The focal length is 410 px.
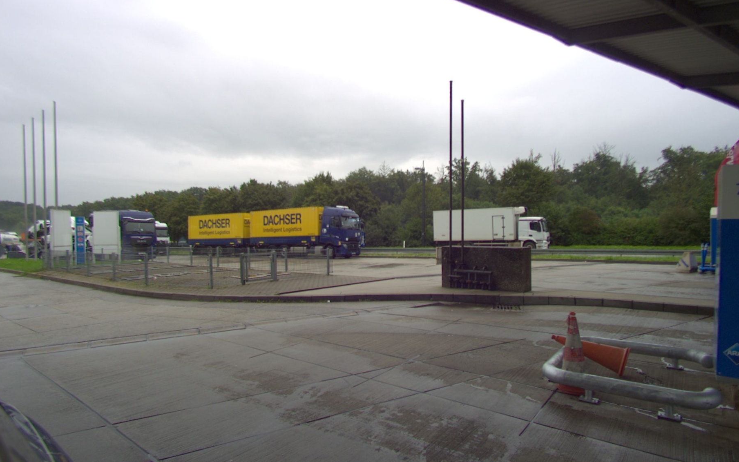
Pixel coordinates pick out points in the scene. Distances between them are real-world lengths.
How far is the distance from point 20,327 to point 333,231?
23932 mm

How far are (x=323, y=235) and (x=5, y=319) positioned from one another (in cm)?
2384

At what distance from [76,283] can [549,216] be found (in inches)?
1537

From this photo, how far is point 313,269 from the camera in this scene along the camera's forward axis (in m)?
13.9

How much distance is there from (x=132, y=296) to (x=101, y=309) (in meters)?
2.22

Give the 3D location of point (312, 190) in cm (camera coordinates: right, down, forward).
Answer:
(-791, -535, 5597)

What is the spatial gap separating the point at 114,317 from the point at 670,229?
42.6 meters

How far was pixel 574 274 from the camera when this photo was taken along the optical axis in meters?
16.1

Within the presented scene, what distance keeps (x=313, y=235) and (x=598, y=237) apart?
2840cm

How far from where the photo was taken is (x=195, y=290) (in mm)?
10966

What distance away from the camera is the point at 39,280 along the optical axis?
1703 cm

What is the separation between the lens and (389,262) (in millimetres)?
26749

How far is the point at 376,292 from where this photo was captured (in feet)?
32.7

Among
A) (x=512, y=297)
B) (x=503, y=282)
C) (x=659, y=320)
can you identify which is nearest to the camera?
(x=659, y=320)

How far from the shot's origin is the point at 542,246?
34597 mm

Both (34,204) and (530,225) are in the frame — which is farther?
(530,225)

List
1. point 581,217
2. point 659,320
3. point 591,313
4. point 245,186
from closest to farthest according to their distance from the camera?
point 659,320, point 591,313, point 581,217, point 245,186

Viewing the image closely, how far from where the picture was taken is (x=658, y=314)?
7.56 metres

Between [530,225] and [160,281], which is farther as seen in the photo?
[530,225]

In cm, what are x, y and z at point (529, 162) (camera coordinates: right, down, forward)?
(1716, -713, 4433)

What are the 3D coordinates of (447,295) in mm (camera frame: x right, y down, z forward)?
(1801, 1457, 9495)

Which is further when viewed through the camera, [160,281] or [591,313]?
[160,281]

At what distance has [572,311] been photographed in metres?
7.92
